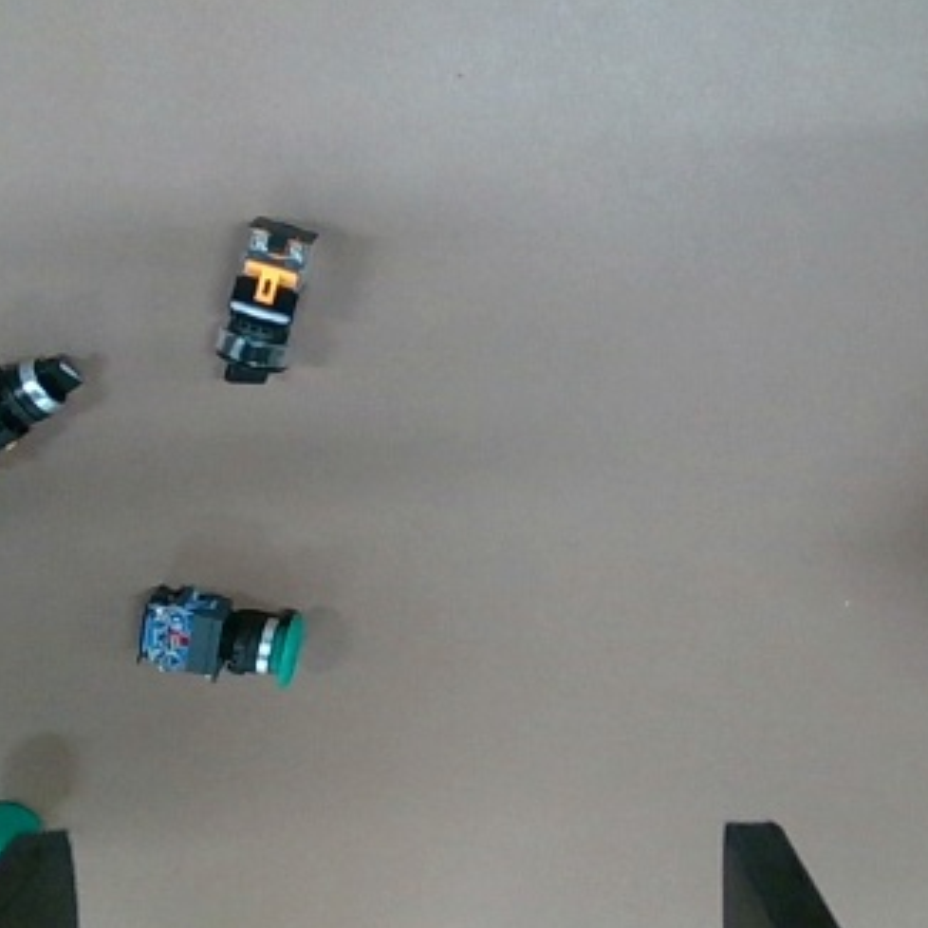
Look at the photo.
1. Operator question: is the green push buttons at (x=217, y=641) to the gripper's left in this view?
Yes.
